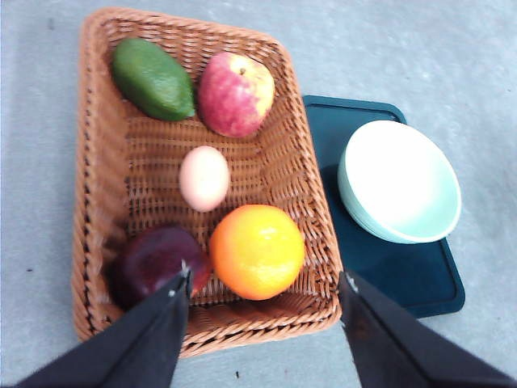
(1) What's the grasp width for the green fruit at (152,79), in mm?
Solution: 56 mm or so.
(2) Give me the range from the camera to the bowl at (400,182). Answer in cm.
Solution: The camera is 43.2 cm from the bowl at (400,182).
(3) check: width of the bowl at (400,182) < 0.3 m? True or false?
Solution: True
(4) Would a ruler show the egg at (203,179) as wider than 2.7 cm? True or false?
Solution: True
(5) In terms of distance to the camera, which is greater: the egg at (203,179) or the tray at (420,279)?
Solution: The tray sits farther back.
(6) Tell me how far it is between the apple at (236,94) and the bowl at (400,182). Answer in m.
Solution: That's roughly 0.225 m.
